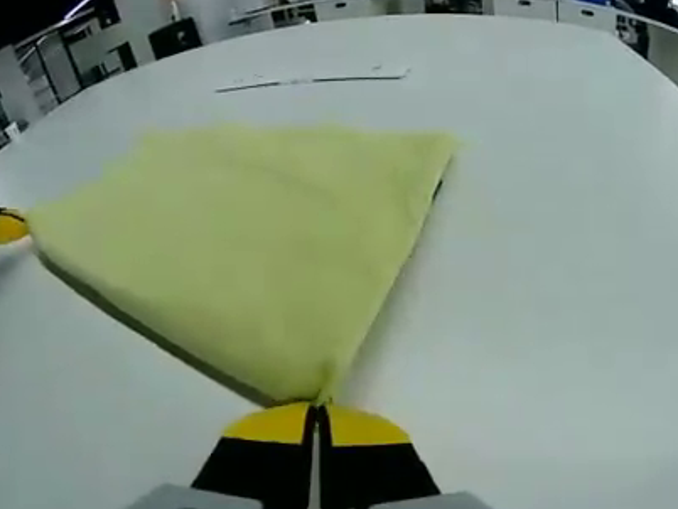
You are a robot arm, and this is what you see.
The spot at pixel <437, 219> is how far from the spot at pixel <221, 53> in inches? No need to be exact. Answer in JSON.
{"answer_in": 36}

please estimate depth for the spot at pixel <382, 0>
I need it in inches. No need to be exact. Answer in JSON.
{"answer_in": 78}

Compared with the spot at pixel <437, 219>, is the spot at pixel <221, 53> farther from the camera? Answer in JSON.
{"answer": true}

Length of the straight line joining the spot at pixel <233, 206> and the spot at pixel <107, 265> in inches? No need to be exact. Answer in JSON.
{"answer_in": 4}

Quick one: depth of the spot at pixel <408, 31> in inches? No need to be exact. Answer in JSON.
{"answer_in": 25}

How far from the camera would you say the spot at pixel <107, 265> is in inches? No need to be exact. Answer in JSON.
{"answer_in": 8}

